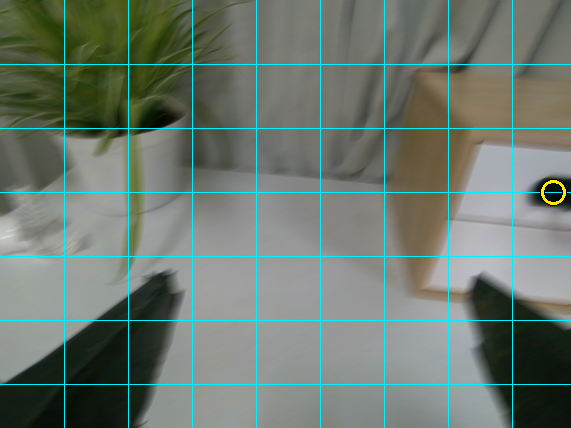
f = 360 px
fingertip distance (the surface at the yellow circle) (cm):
32.0
